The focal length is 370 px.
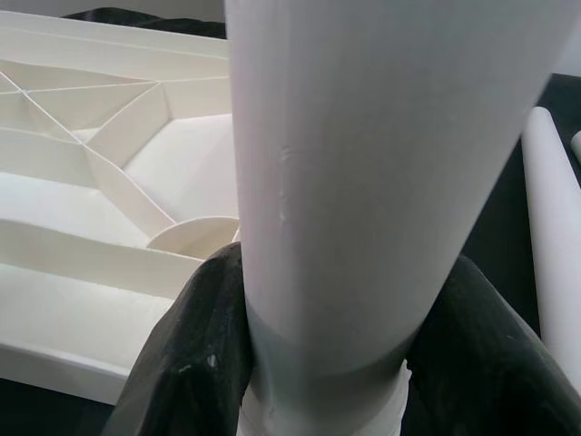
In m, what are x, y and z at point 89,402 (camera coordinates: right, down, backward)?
(-0.069, 0.065, -0.125)

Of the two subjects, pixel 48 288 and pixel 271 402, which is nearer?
pixel 271 402

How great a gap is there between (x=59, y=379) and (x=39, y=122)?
18.6 centimetres

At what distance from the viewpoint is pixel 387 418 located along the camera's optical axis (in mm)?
81

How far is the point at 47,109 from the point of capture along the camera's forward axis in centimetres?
24.6

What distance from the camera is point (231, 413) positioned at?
60mm

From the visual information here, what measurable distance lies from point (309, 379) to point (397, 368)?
0.70 inches

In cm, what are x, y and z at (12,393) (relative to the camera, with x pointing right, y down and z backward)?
(-9.9, 6.4, -12.9)

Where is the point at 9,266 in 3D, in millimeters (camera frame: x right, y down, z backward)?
(-130, 24, -168)

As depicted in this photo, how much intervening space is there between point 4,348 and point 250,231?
0.364 feet

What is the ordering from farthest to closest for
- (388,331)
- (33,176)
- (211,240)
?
(33,176) > (211,240) > (388,331)

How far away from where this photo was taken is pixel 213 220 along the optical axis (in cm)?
15.9

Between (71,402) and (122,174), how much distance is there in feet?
0.365

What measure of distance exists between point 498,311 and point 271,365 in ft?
0.132

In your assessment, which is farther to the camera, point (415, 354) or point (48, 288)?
point (48, 288)

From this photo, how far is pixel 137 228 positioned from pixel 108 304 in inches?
1.84

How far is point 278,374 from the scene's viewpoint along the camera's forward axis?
0.067 meters

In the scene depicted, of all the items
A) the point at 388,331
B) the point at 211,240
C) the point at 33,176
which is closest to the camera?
the point at 388,331

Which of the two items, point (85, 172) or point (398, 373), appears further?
point (85, 172)

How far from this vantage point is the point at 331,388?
6.6 cm

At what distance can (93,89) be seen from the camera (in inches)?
10.18

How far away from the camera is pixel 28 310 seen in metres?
0.149

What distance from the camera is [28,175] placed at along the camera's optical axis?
221mm
